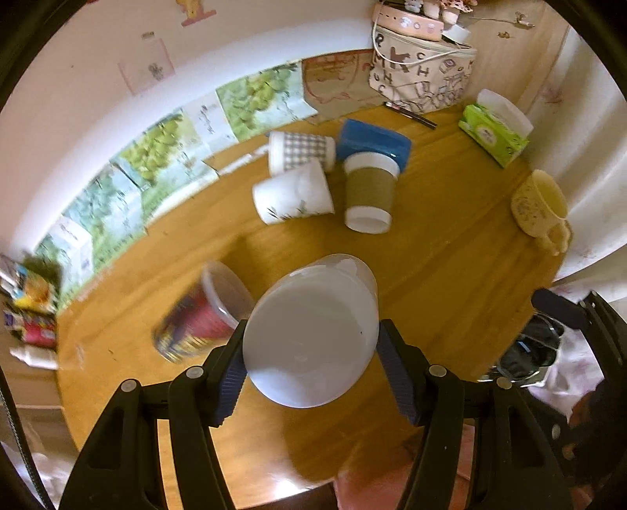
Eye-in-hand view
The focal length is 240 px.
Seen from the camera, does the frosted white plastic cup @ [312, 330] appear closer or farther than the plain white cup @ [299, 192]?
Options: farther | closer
closer
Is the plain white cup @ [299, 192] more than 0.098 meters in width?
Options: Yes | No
No
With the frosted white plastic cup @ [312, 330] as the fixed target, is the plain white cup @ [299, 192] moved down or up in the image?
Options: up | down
down
